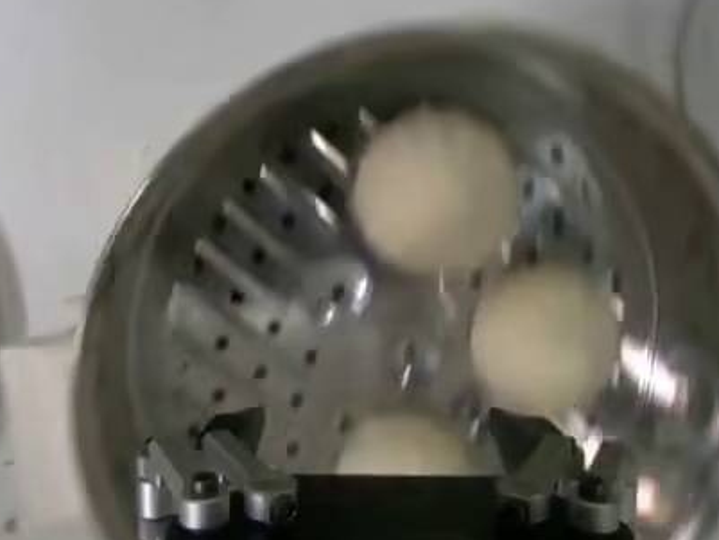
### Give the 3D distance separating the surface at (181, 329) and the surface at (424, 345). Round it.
12 cm

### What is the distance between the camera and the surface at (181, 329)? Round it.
29 cm

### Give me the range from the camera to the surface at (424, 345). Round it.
31 cm

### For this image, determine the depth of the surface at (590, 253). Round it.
32 cm

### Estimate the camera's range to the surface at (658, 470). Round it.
30 cm

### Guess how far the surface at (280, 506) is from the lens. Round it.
14 cm

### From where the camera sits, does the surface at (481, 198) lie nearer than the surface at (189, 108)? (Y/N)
Y

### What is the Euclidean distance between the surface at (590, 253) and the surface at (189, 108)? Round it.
27 cm

